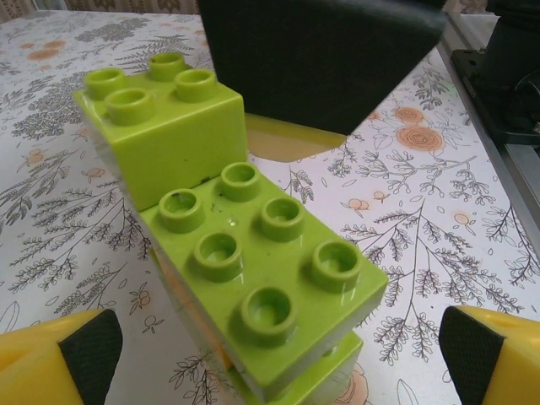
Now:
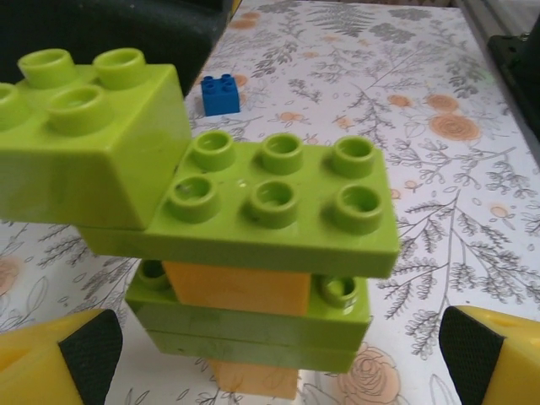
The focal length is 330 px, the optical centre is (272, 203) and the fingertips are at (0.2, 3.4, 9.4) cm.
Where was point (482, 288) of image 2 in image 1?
[445, 293]
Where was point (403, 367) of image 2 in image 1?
[371, 374]
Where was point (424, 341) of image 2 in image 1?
[391, 347]
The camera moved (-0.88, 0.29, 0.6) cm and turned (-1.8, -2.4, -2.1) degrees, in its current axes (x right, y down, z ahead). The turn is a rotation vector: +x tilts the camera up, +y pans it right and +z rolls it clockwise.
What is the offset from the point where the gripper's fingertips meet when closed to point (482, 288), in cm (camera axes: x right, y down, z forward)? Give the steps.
In image 1: (445, 293)
Lens distortion: small
Without the rotation = (445, 293) rotated by (1.8, 2.4, 2.1) degrees = (458, 290)
Shift in x = 458 - 482 = -24 px
Pixels from centre = 458 - 272 = 186 px
Depth = (focal length * move right - pixels from centre * move ahead) / shift = (330 * (-0.88) - 186 * 0.6) / (-24) = (-290.4 - 111.6) / (-24) = -402 / (-24) = 16.8 cm
Right of the camera = (x - centre x) * depth / focal length = (482 - 272) * 16.8 / 330 = 10.7 cm
Down from the camera = (y - centre y) * depth / focal length = (288 - 203) * 16.8 / 330 = 4.3 cm
From the fingertips = (right, down, depth) - fingertips = (10.7, 4.3, 16.8) - (0.2, 3.4, 9.4) = (10.5, 0.9, 7.4) cm
Would closing now pinch that exact spot? no
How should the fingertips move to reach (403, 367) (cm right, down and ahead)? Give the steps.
In image 1: (371, 374)
Lens distortion: small
Without the rotation = (371, 374) rotated by (1.8, 2.4, 2.1) degrees = (378, 367)
Shift in x = 378 - 403 = -25 px
Pixels from centre = 378 - 272 = 106 px
Depth = (focal length * move right - pixels from centre * move ahead) / shift = (330 * (-0.88) - 106 * 0.6) / (-25) = (-290.4 - 63.6) / (-25) = -354 / (-25) = 14.2 cm
Right of the camera: about 5.7 cm
Down from the camera: about 7.2 cm
From the fingertips = (right, down, depth) - fingertips = (5.7, 7.2, 14.2) - (0.2, 3.4, 9.4) = (5.5, 3.8, 4.8) cm
Would closing now pinch that exact spot? no
